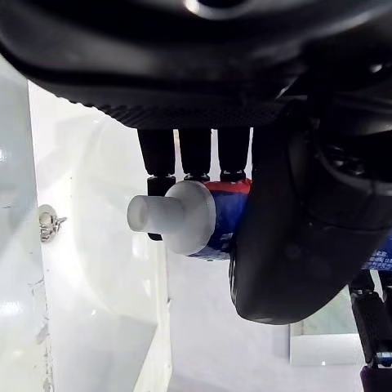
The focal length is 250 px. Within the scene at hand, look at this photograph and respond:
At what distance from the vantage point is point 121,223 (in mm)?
471

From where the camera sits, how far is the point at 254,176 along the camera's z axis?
73 millimetres

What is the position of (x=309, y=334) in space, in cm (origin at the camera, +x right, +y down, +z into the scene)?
(27.8, 34.0, 56.2)

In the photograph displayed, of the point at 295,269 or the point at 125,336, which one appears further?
the point at 125,336

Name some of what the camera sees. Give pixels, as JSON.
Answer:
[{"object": "sink basin", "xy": [99, 269]}]

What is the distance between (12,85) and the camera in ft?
0.528

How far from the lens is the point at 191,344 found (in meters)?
0.594

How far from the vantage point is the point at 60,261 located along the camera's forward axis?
0.414 meters

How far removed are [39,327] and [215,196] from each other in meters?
0.138

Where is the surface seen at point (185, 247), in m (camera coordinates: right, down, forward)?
(-0.004, 0.022, 0.105)

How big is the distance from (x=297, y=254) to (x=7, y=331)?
0.156m

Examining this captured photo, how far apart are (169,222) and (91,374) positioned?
1.147 ft

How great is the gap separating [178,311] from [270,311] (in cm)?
57.1

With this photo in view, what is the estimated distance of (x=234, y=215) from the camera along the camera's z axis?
10.3cm

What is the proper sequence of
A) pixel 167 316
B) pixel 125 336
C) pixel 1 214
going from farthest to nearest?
pixel 167 316
pixel 125 336
pixel 1 214

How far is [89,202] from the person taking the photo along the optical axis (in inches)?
18.00

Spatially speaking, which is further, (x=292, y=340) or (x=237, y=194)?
(x=292, y=340)

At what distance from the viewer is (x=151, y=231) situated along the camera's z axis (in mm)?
105
